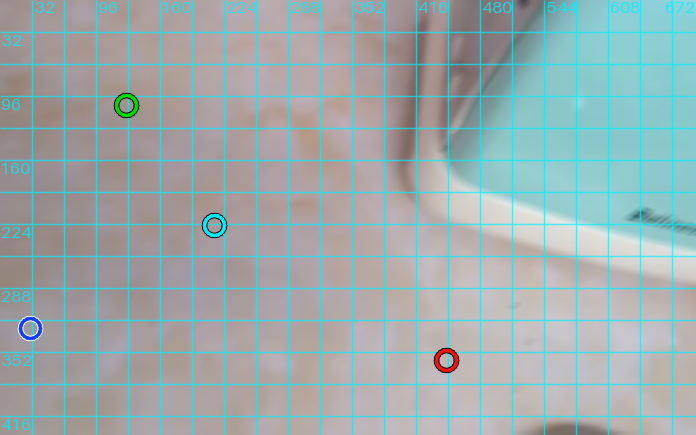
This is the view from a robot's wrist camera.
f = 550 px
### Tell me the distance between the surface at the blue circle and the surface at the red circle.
8.2 in.

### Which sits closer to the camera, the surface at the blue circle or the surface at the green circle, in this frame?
The surface at the blue circle.

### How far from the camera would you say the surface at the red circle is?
11.8 in.

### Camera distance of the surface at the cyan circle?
12.0 in.

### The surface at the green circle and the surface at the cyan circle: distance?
3.4 in.

